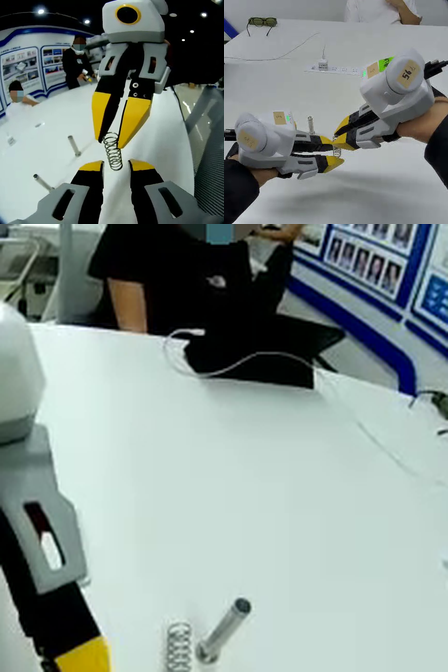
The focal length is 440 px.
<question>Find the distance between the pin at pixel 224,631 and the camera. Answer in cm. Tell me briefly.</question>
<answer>I'd estimate 24.2 cm.</answer>
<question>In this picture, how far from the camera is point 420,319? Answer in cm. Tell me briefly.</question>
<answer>Roughly 254.5 cm.</answer>
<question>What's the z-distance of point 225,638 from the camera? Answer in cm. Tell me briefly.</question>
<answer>Depth: 24.6 cm.</answer>
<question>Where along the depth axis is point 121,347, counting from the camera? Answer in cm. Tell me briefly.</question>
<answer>Maybe 62.5 cm.</answer>
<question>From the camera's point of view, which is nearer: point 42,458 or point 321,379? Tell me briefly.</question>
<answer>Pretty sure it's point 42,458.</answer>
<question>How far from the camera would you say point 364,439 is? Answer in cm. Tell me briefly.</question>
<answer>64.3 cm, roughly.</answer>
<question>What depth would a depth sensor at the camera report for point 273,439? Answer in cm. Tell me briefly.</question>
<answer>53.4 cm or so.</answer>
